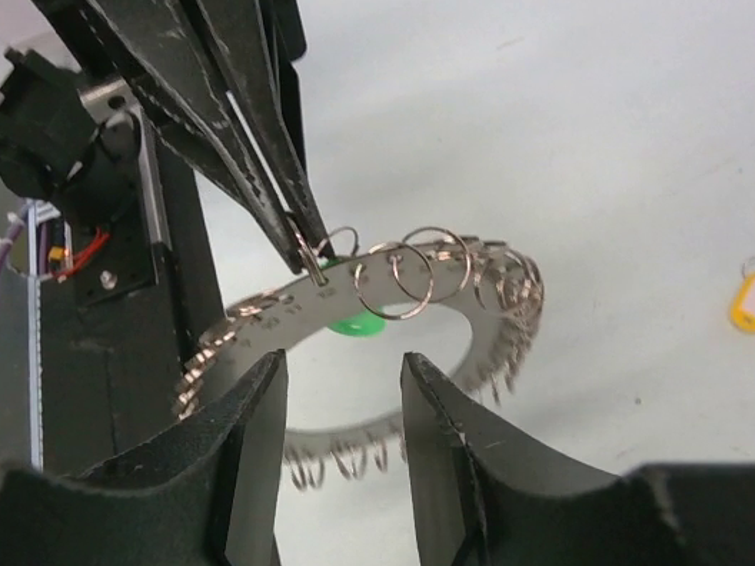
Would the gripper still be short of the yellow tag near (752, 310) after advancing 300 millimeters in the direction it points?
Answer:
no
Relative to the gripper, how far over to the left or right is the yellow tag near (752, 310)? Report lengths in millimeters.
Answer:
259 millimeters to the right
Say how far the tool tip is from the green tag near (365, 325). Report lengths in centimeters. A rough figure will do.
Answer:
3 centimeters
